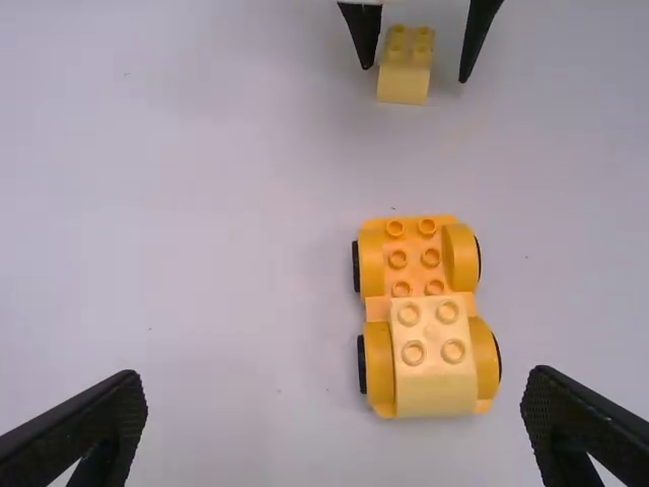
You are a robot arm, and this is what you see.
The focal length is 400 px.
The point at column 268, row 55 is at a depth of 0.285 metres.
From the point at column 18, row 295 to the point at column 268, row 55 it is 0.221 metres.
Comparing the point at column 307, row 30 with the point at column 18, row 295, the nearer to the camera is the point at column 18, row 295.
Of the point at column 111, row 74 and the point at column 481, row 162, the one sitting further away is the point at column 111, row 74.
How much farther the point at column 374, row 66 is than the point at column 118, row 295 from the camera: 0.054 metres.
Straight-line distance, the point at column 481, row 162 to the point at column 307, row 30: 0.163 metres.
